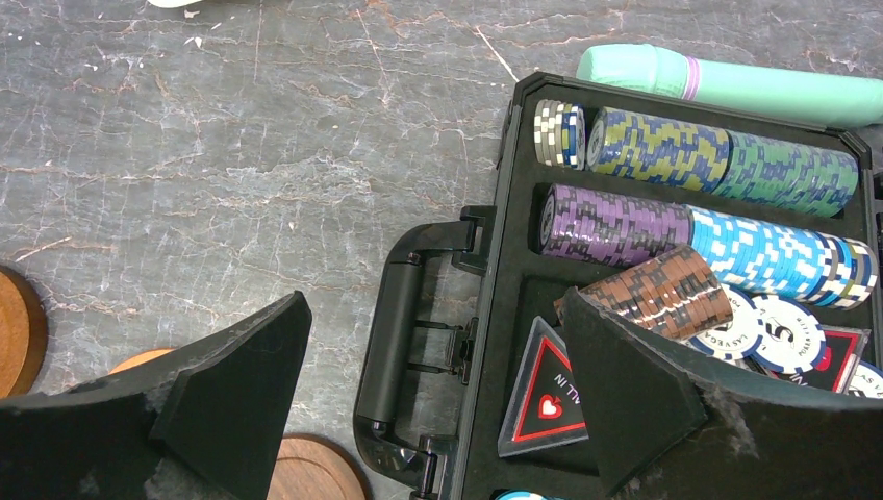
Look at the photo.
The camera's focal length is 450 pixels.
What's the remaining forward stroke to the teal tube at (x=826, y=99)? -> 18.1 centimeters
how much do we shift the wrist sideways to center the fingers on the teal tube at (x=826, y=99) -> Right by 25.5 centimeters
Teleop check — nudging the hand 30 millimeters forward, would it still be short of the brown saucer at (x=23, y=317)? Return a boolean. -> True
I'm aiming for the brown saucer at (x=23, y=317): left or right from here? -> Left
